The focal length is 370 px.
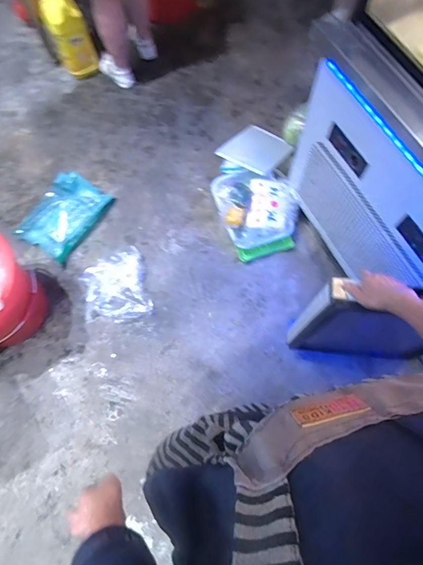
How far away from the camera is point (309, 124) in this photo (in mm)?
1045

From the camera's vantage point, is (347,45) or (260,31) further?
(260,31)

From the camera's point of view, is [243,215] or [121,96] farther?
[121,96]

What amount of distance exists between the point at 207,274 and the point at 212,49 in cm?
100.4

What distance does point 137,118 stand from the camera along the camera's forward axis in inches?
59.39

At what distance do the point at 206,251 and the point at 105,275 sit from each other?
0.379 m

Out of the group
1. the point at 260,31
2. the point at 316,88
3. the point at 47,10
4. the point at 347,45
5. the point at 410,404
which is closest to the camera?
the point at 410,404

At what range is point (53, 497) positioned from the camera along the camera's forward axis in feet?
3.800

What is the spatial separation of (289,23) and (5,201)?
1291mm

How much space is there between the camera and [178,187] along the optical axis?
146.3cm

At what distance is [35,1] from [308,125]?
1.097 m

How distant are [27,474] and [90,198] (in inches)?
37.43

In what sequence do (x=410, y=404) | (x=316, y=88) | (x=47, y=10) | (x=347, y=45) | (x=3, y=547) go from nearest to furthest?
(x=410, y=404) → (x=347, y=45) → (x=316, y=88) → (x=3, y=547) → (x=47, y=10)

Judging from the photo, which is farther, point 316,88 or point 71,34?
point 71,34

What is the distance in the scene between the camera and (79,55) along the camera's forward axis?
1405mm

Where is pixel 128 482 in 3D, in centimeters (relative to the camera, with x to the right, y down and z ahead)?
(-26.2, 63.5, 116.8)

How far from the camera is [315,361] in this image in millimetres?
1259

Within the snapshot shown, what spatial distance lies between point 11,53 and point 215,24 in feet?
2.912

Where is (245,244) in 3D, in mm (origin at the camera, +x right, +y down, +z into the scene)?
(118, -134, 1295)

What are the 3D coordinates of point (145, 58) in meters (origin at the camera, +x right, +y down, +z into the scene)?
(-0.280, -0.942, 1.553)

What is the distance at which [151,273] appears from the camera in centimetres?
136.6

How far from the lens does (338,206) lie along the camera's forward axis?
107.6cm

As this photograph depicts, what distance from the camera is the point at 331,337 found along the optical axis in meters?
1.128
